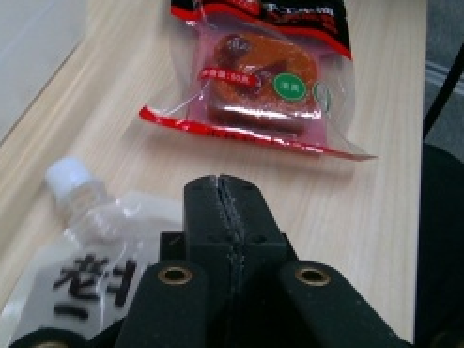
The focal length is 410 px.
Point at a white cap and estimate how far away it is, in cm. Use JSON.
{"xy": [66, 175], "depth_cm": 16.9}
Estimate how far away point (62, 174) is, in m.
0.17
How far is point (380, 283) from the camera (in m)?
0.18
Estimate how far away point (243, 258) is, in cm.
7.2
